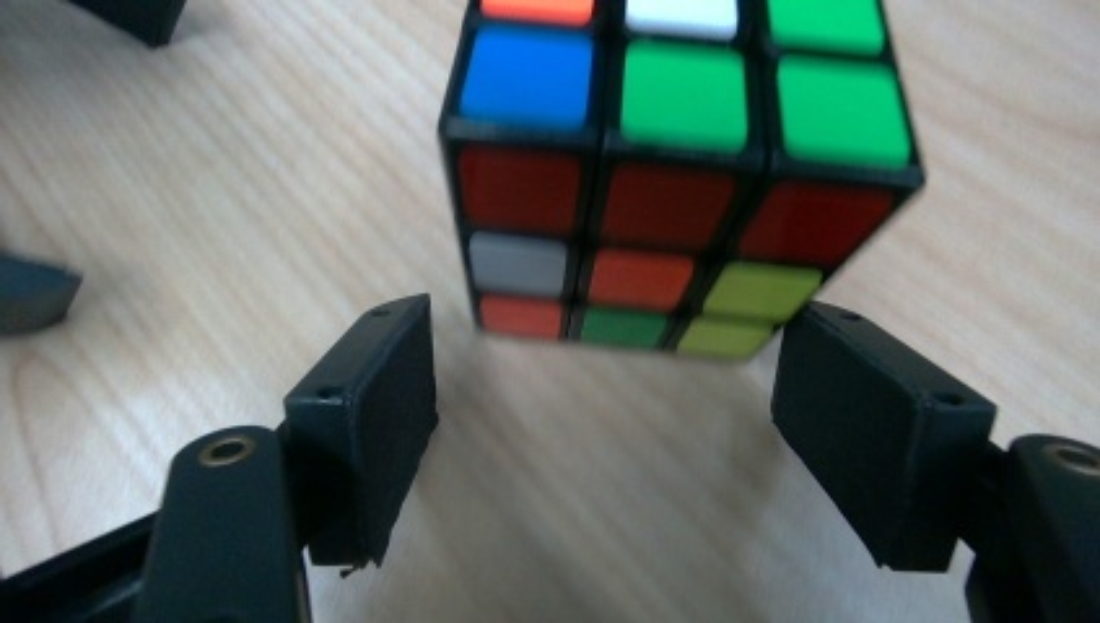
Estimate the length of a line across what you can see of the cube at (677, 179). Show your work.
True size ≈ 5.4 cm
Edge pixels: (450, 179), (922, 179)
Size in pixels = 922 - 450 = 472 px
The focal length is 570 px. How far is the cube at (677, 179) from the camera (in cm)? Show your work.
Depth = focal length · true size / size in pixels = 570 · 5.4 / 472 = 6.5 cm
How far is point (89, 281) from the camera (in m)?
0.12
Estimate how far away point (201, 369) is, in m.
0.11
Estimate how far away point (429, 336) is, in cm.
8.8
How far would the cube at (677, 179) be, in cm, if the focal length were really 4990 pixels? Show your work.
Depth = focal length · true size / size in pixels = 4990 · 5.4 / 472 = 57.1 cm
